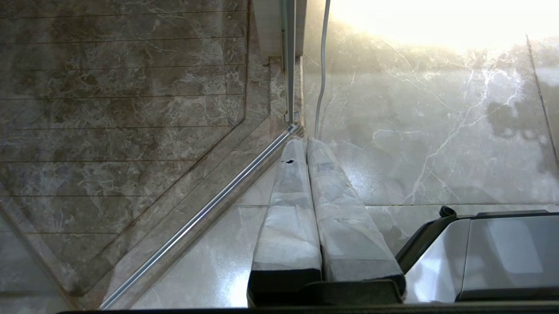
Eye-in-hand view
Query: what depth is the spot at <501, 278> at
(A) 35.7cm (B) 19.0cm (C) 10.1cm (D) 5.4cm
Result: A
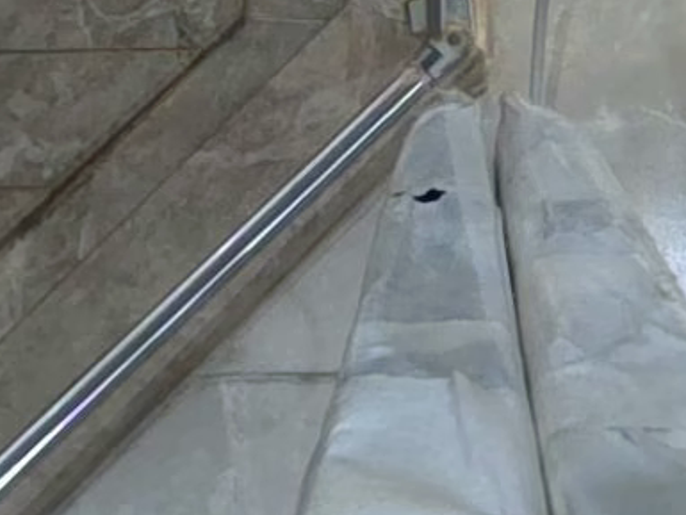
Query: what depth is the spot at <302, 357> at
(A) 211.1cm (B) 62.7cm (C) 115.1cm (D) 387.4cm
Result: B
